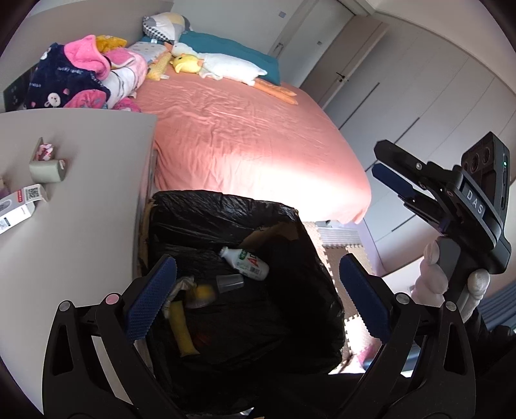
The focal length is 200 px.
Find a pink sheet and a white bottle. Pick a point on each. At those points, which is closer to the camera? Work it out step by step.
Pink sheet: at (226, 137), depth ≈ 83.8 cm
White bottle: at (251, 267), depth ≈ 50.7 cm
Compare the depths: 50.7 < 83.8
Answer: white bottle
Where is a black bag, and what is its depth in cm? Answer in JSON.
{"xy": [280, 325], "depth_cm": 44.9}
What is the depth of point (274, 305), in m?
0.48
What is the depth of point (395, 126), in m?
1.58
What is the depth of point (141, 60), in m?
0.60
